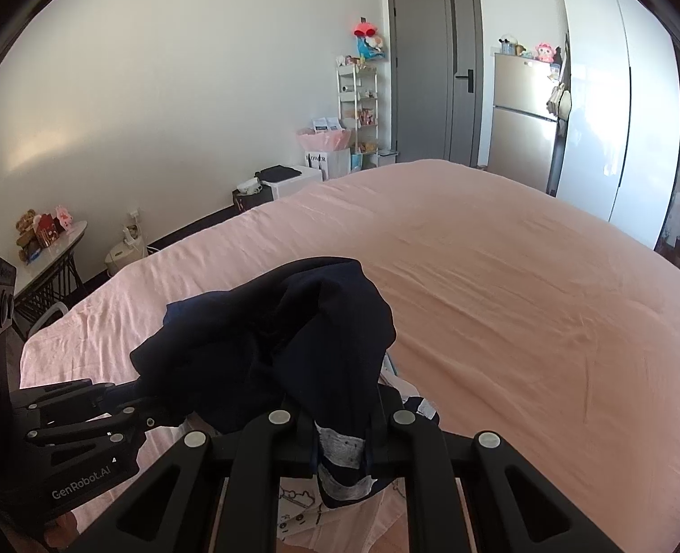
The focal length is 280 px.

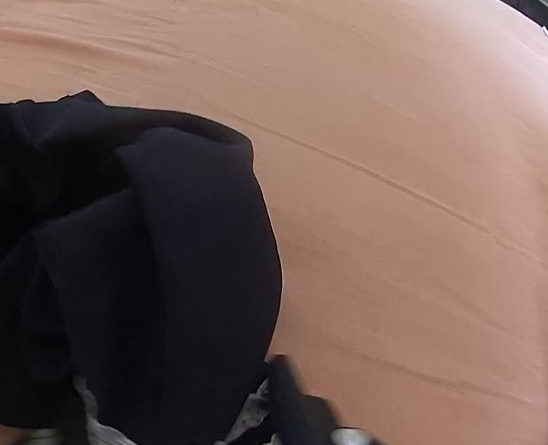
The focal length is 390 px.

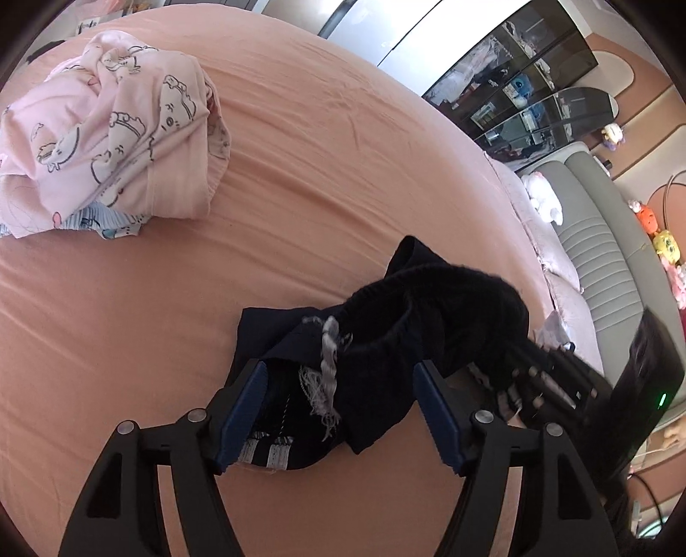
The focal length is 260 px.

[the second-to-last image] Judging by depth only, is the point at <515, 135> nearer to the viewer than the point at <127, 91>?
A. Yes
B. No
B
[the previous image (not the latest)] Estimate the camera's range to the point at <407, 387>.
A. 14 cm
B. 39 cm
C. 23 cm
A
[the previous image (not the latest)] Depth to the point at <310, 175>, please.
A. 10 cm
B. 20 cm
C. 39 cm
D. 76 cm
B
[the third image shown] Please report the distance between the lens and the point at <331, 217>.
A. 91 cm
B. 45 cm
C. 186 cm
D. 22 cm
D
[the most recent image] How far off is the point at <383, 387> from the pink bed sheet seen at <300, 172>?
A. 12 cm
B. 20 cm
B
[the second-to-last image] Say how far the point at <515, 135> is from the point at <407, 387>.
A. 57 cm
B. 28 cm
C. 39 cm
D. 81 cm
B
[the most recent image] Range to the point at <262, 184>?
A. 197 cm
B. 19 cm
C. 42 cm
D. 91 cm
B
